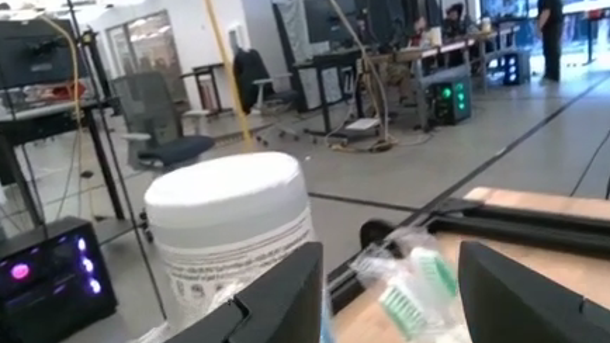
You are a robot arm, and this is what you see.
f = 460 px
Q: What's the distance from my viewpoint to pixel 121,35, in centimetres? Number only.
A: 569.8
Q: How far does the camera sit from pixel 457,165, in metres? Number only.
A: 3.407
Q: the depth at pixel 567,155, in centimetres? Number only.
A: 315.9
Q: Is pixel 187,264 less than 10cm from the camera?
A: no
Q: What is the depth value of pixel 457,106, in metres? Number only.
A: 4.534
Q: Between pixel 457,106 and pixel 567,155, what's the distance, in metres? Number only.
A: 1.523
